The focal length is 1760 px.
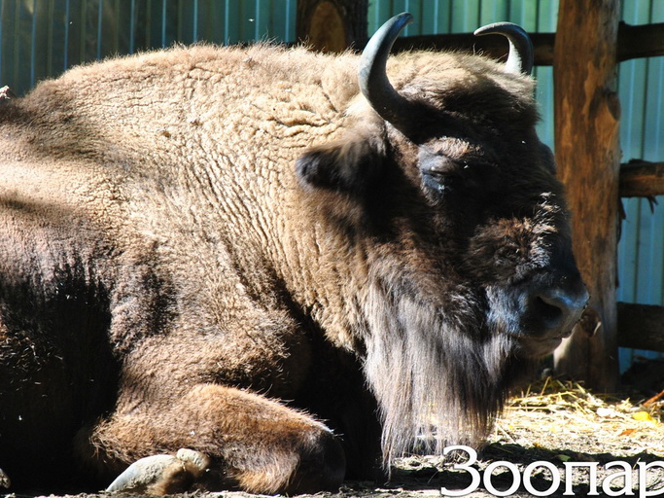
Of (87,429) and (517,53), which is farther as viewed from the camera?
(517,53)

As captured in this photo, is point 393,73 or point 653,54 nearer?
point 393,73

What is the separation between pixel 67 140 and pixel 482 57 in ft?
6.35

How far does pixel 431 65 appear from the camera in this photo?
7.64 meters

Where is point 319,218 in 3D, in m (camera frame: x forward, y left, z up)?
(7.42, 0.05, 0.13)

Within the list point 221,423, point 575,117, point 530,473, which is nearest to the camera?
point 221,423

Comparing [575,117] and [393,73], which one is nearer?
[393,73]

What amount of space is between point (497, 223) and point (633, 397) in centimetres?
608

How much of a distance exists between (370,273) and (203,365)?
36.6 inches

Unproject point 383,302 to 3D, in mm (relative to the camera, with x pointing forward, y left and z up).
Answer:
(7253, -212, -222)

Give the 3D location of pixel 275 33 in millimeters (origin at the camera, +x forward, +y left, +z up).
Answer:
(14793, 473, 1806)

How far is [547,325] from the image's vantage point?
262 inches

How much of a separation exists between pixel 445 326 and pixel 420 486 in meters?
0.73

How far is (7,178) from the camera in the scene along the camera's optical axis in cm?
726

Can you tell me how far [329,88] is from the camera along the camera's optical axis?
788cm

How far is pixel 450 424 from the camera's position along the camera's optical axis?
7.50m

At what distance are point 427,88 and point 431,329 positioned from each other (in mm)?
1000

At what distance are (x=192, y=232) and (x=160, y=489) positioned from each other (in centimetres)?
136

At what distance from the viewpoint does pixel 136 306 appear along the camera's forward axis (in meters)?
6.81

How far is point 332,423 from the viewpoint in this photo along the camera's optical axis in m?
7.45

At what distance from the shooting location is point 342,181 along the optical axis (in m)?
7.18

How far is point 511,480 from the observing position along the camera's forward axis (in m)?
7.63

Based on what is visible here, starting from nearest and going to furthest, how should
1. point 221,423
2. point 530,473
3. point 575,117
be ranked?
point 221,423, point 530,473, point 575,117
